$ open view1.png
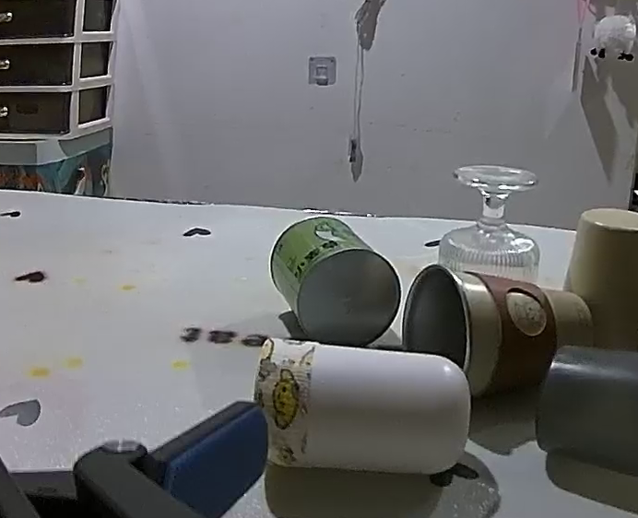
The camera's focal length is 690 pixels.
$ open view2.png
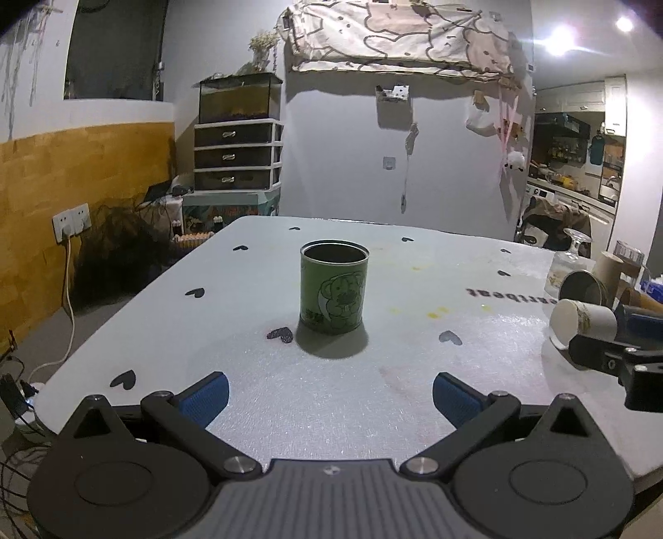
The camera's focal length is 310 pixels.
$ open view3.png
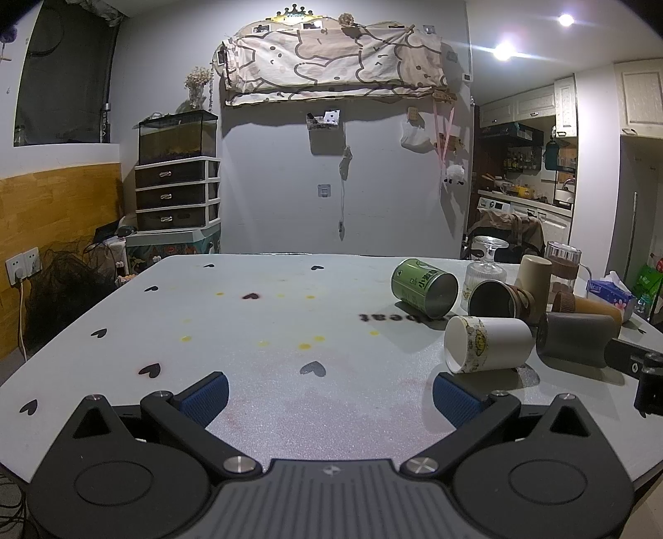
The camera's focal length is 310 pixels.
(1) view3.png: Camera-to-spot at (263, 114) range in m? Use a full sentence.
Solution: The distance between the lens and the spot at (263, 114) is 1.107 meters.
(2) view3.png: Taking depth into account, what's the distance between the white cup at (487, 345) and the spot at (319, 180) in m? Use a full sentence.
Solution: The straight-line distance between the white cup at (487, 345) and the spot at (319, 180) is 1.118 meters.
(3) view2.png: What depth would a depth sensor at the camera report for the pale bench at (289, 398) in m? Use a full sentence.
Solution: The pale bench at (289, 398) is at a depth of 0.246 meters.
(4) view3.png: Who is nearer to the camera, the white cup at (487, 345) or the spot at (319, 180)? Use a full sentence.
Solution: Comparing the white cup at (487, 345) and the spot at (319, 180), the smaller distance from the camera belongs to the white cup at (487, 345).
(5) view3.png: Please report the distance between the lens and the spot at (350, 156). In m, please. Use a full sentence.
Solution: The spot at (350, 156) appears at a camera distance of 1.193 meters.
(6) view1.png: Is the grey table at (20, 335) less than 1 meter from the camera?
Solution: Yes
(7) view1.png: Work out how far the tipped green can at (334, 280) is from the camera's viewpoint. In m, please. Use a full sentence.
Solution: The tipped green can at (334, 280) sits 0.446 meters from the camera.
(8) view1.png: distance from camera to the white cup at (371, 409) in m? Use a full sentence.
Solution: The distance from the camera to the white cup at (371, 409) is 0.307 meters.
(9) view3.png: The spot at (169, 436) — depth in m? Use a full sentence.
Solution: From where the picture was taken, the spot at (169, 436) is about 0.071 meters away.
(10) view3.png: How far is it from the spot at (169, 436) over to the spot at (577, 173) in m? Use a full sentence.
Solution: As the crow flies, the spot at (169, 436) to the spot at (577, 173) is 2.404 meters.
